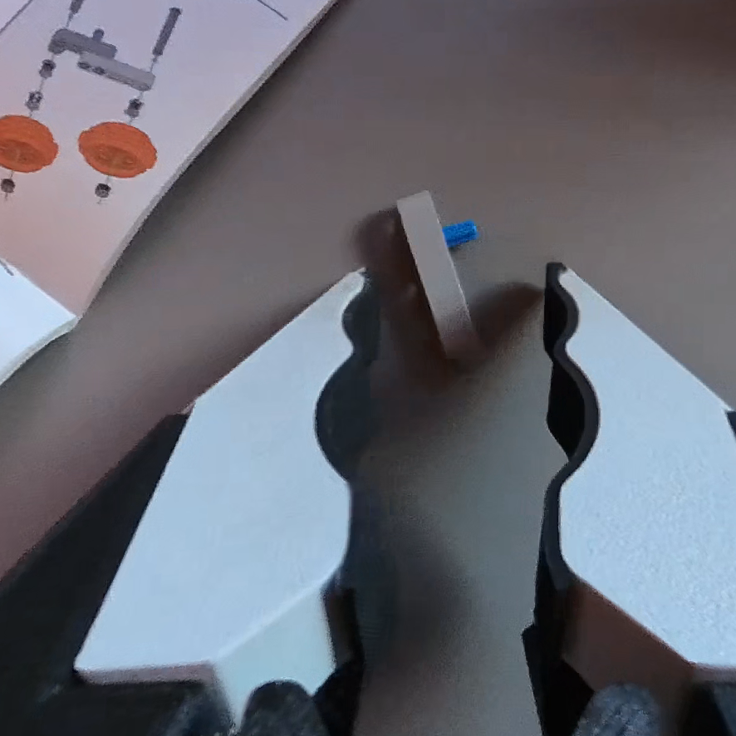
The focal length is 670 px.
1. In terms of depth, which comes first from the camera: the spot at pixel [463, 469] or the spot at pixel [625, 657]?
spot at pixel [625, 657]
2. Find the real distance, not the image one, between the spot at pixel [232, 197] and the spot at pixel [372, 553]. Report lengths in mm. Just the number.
88
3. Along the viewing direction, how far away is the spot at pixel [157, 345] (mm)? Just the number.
161
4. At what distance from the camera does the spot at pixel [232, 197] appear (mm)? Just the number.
161
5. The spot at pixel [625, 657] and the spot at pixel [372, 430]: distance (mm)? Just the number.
94
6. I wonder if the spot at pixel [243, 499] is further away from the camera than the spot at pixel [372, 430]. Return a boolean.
False
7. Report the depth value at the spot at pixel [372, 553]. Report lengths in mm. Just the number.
153
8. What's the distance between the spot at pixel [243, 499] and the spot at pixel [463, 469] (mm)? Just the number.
77
